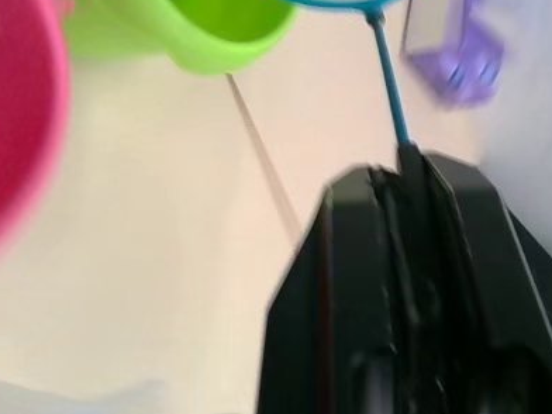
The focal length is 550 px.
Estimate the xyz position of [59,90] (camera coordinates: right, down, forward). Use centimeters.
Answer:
(-6.2, -3.4, 16.4)

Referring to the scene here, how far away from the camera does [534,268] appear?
0.202 ft

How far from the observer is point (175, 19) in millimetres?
197

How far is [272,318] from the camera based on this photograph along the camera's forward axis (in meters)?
0.07

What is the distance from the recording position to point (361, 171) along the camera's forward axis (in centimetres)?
8.6

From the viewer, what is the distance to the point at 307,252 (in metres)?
0.07

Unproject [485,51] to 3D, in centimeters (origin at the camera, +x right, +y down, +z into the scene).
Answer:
(24.0, -17.8, 59.8)

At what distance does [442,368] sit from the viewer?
0.06 meters

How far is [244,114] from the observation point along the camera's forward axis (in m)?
0.36

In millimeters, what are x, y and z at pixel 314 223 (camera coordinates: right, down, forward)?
(5, 2, 73)

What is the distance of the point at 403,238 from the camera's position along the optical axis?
0.231 ft

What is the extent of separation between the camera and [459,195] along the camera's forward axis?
70 mm
